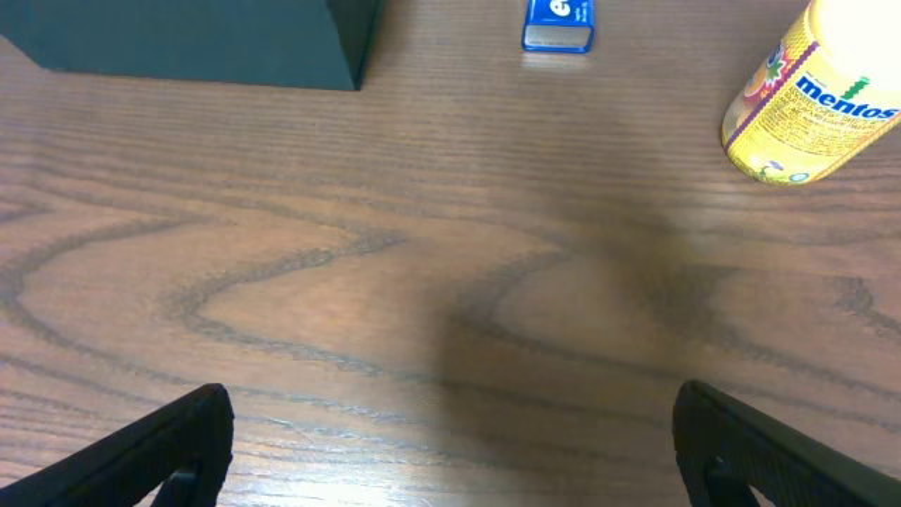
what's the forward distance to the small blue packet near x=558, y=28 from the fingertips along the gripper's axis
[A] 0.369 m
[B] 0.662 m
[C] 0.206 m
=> C
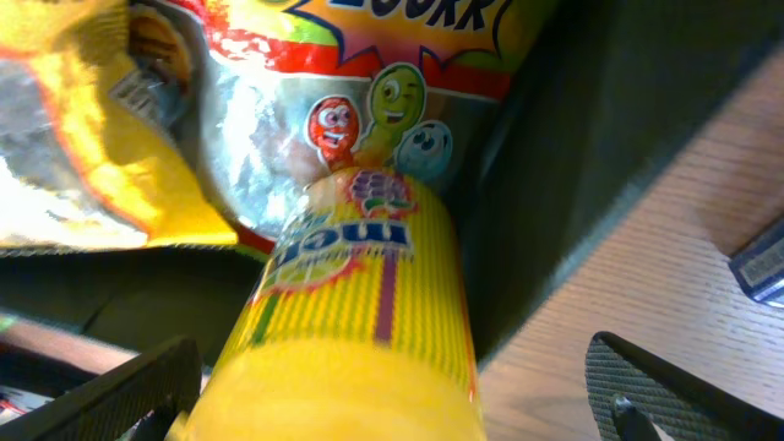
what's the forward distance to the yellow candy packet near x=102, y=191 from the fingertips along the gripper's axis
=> 0.022 m
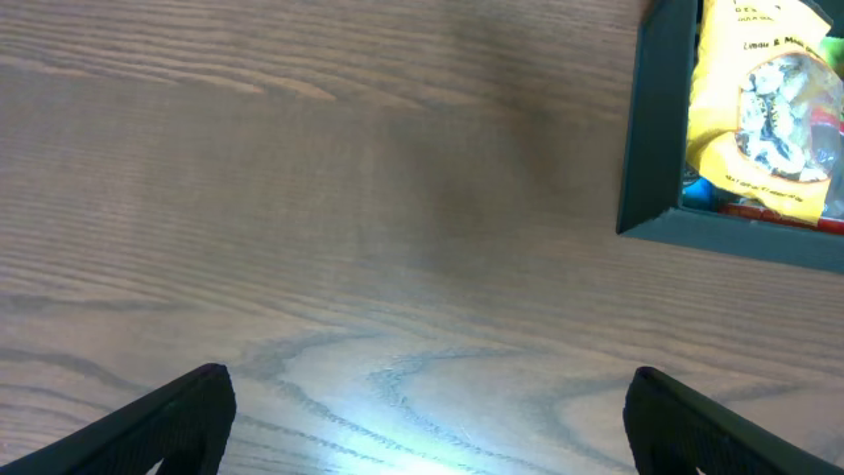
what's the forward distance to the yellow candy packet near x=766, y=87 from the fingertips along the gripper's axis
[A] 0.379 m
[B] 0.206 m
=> B
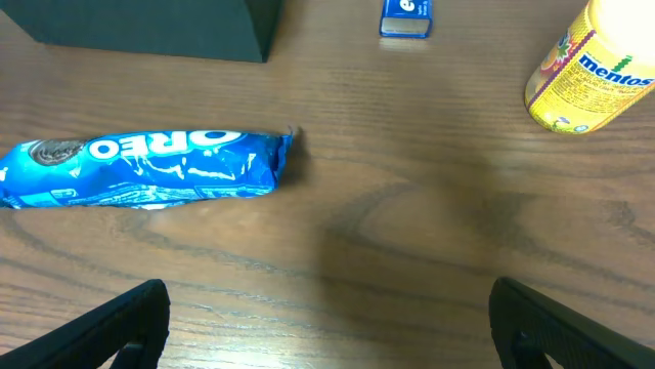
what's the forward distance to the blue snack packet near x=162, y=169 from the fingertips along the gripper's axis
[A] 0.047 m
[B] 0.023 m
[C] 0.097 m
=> C
